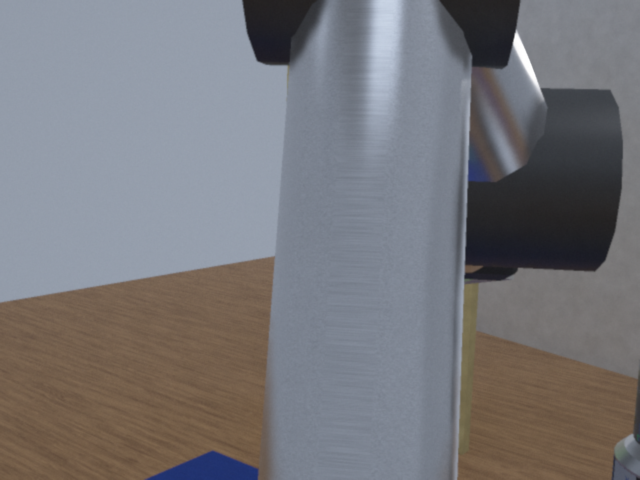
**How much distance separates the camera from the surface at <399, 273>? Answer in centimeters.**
Roughly 21.1 centimetres.

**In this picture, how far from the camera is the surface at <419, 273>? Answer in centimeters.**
Roughly 21.3 centimetres.

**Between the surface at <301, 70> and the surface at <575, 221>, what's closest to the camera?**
The surface at <301, 70>.

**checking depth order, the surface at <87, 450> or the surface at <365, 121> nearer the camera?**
The surface at <365, 121>.

